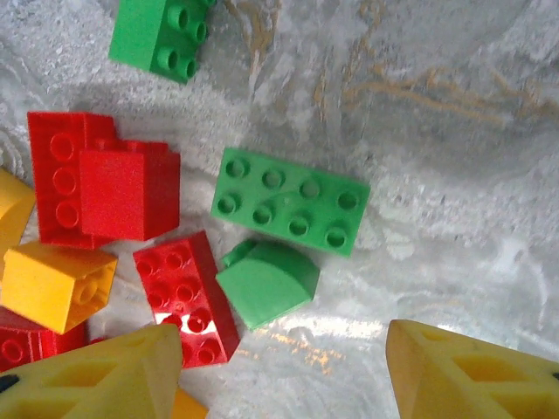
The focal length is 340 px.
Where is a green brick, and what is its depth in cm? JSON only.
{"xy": [268, 278], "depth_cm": 13.8}
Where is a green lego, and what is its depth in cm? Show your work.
Position in the image: (311, 207)
Edge pixels: (217, 181), (359, 220)
Apparent span = √((359 − 217)² + (220 − 181)²) = 147 px
Physical span ≈ 6.2 cm
Distance = focal length × physical span / apparent span = 340 × 6.2 / 147 = 14.3 cm
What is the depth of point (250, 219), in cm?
14.5
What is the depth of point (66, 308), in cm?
16.1
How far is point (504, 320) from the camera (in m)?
0.153
